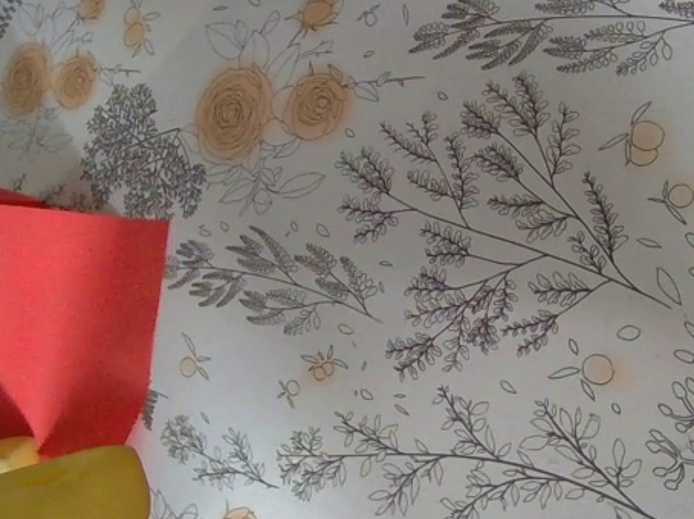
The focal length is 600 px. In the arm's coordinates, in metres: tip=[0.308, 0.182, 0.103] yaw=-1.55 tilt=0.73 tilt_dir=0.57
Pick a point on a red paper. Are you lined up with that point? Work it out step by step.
Red paper: at (55, 289)
Spot straight below the gripper: (571, 414)
Error right in the image: about -0.189 m
Error up in the image: about 0.044 m
Image right, in the arm's axes = (cos(yaw), sin(yaw)) = (cos(-1.55), sin(-1.55)) = (0.021, -1.000)
Image up, in the arm's axes = (-sin(yaw), cos(yaw)) = (1.000, 0.021)
Move = error right * image right + error up * image up = -0.189 * (0.021, -1.000) + 0.044 * (1.000, 0.021) = (0.040, 0.190) m
New position = tip + move = (0.308, 0.182) + (0.040, 0.190) = (0.348, 0.372) m
Length of the move = sqrt(0.040^2 + 0.190^2) = 0.194 m
Lined up (within 0.02 m)? 0.194 >= 0.02, so no
